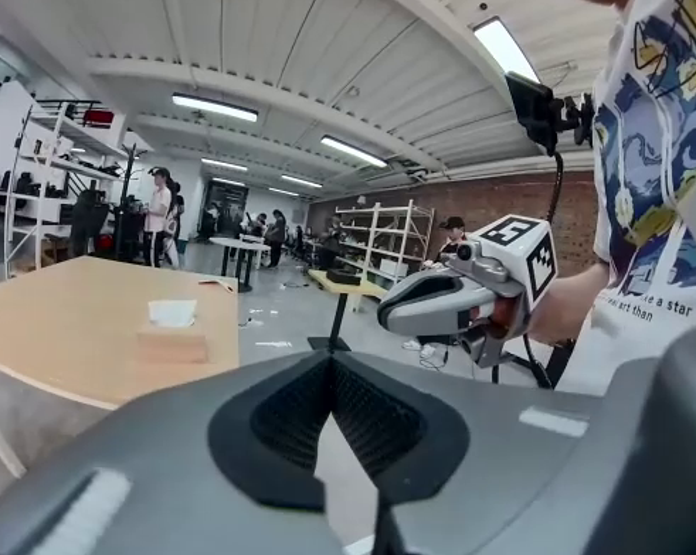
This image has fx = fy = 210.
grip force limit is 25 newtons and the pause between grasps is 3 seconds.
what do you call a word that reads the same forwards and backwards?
it's called a palindrome.

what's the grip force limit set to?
25 newtons

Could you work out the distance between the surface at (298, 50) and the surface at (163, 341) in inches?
99

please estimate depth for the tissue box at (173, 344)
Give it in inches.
16

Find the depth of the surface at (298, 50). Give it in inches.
52

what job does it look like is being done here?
someone seems to be using hand-held grippers near a table, but the exact task isn't clear.

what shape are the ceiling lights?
they're long, thin rectangles.

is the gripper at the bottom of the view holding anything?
no, nothing that i can see

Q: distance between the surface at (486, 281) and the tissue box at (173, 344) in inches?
24

